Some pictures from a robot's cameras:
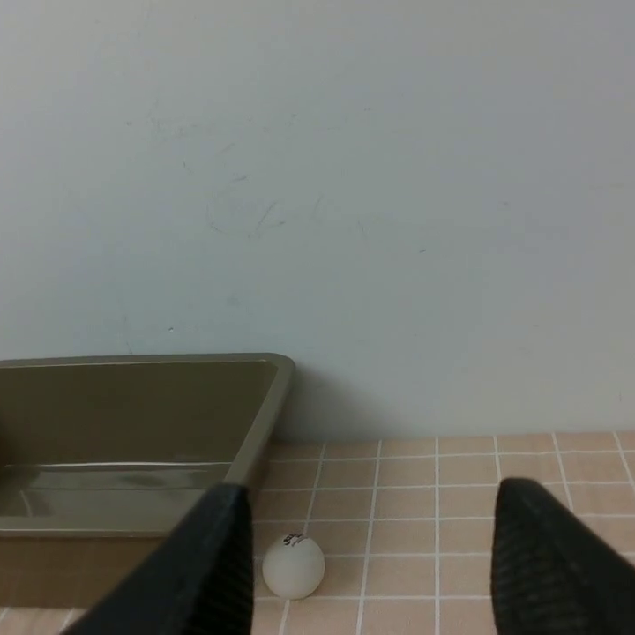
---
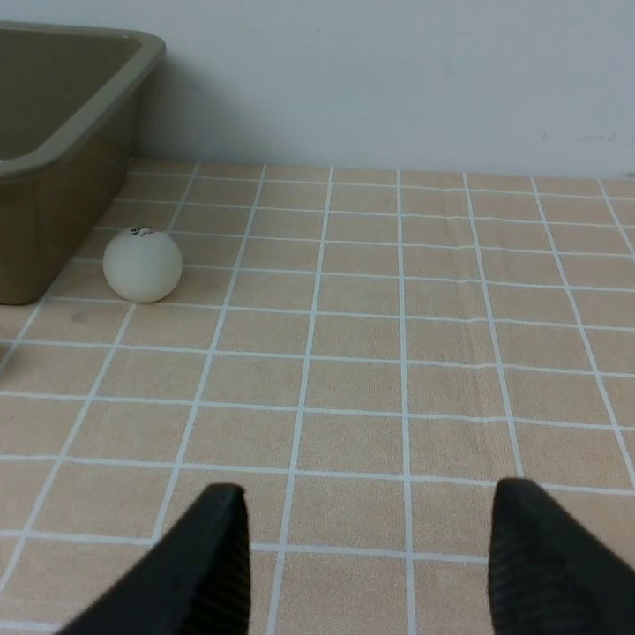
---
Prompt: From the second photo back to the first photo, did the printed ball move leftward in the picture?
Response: no

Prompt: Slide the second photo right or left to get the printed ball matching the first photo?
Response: right

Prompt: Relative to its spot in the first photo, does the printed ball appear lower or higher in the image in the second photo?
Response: higher

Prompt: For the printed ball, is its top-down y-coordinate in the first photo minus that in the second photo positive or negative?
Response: positive

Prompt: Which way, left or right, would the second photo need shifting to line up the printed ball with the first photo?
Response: right

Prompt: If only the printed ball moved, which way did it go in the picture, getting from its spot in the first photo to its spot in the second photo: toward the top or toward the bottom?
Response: toward the top

